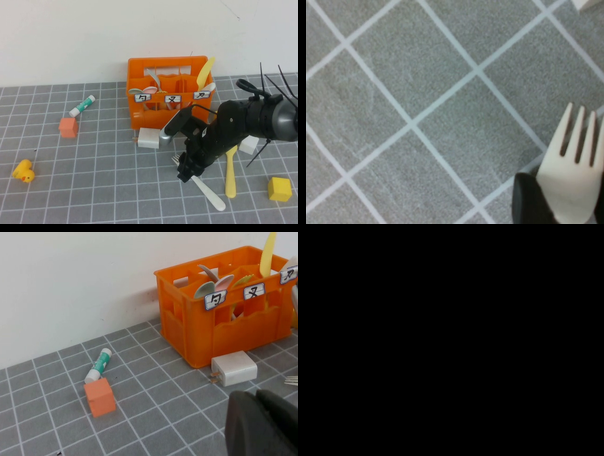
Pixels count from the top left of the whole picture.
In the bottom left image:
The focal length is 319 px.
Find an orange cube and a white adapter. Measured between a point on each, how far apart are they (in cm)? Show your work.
Orange cube: at (100, 396), depth: about 45.9 cm
White adapter: at (235, 367), depth: about 48.7 cm
Offset in the image plane: about 20.6 cm
Depth offset = 48.7 - 45.9 = 2.8 cm
Distance = sqrt(offset in the image plane^2 + depth offset^2) = sqrt(20.6^2 + 2.8^2) = 20.8 cm
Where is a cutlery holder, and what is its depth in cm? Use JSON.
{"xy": [230, 307], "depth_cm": 51.0}
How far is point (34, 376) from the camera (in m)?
0.575
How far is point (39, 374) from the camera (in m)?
0.576
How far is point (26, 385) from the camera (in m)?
0.555
